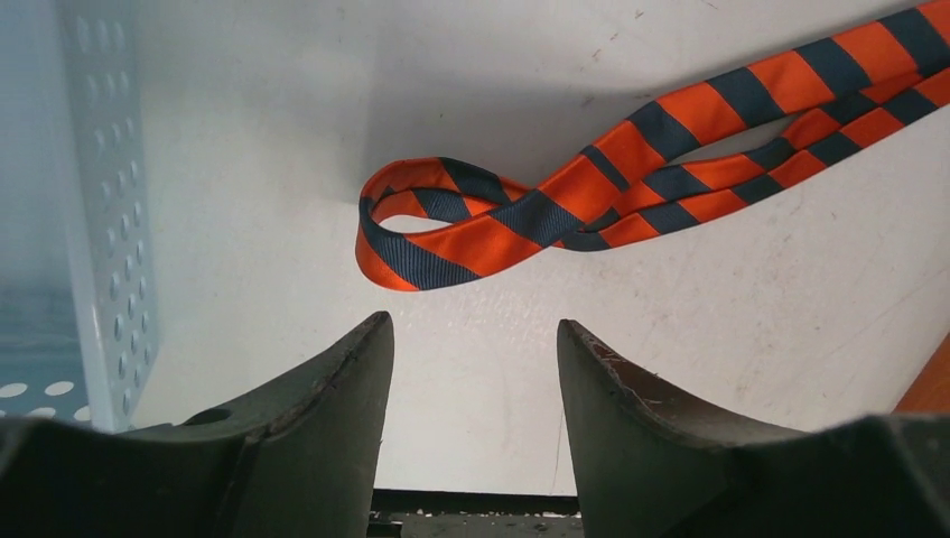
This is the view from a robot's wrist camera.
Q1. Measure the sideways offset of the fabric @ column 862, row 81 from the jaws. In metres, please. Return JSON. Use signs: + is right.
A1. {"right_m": 0.218}

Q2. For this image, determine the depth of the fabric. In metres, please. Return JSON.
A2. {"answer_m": 0.266}

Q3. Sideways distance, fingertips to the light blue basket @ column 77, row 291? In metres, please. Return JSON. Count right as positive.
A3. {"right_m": -0.102}

